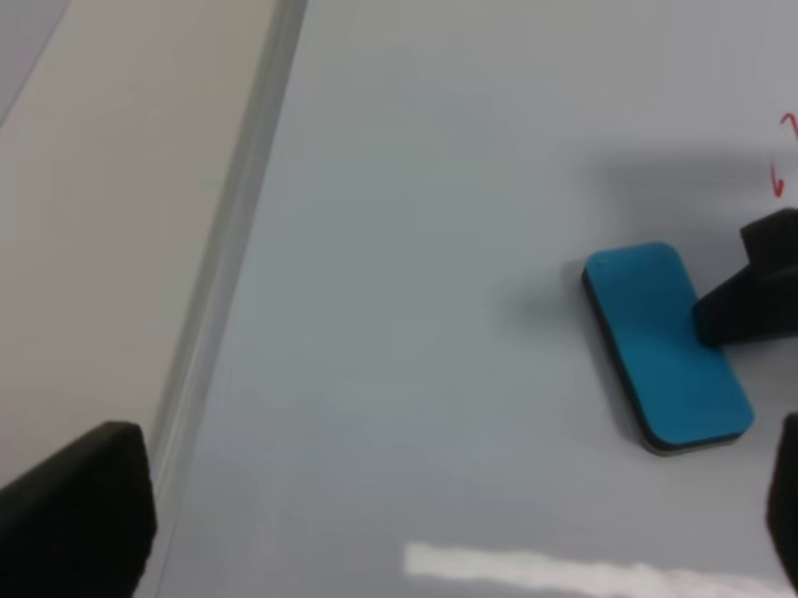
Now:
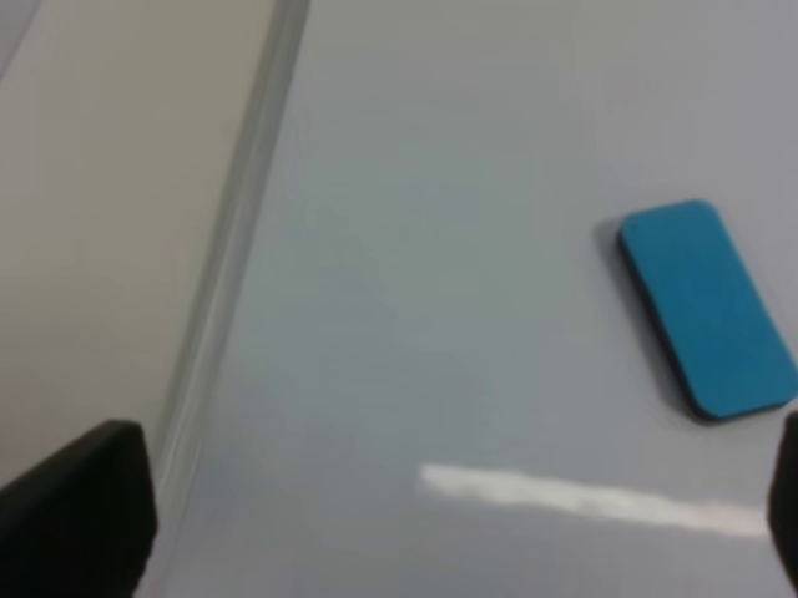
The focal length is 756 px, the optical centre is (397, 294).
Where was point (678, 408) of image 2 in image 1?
[636, 439]
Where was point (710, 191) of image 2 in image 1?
[669, 235]
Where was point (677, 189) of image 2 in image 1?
[639, 233]
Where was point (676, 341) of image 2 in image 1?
[635, 373]
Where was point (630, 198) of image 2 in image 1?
[594, 240]
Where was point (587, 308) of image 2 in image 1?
[552, 341]
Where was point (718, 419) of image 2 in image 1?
[674, 448]
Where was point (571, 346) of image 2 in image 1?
[536, 377]
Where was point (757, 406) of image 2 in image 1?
[711, 437]
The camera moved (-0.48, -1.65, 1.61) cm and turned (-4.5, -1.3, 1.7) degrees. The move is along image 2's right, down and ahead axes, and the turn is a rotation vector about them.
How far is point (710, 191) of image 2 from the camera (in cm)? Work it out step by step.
Match in image 1: (669, 235)
Lens distortion: small
Corrected for the turn = (669, 235) rotated by (4.5, 1.3, -1.7) degrees = (689, 166)
Parallax in y = 166 - 191 = -25 px
Pixels from centre = 166 - 294 = -128 px
Depth = (focal length * move down - pixels from centre * move ahead) / parallax = (756 * (-1.65) - (-128) * 1.61) / (-25) = (-1247.4 - (-206.08)) / (-25) = -1041.32 / (-25) = 41.7 cm
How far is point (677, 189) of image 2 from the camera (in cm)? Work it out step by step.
Match in image 1: (639, 233)
Lens distortion: small
Corrected for the turn = (639, 233) rotated by (4.5, 1.3, -1.7) degrees = (658, 164)
Parallax in y = 164 - 189 = -25 px
Pixels from centre = 164 - 294 = -130 px
Depth = (focal length * move down - pixels from centre * move ahead) / parallax = (756 * (-1.65) - (-130) * 1.61) / (-25) = (-1247.4 - (-209.3)) / (-25) = -1038.1 / (-25) = 41.5 cm
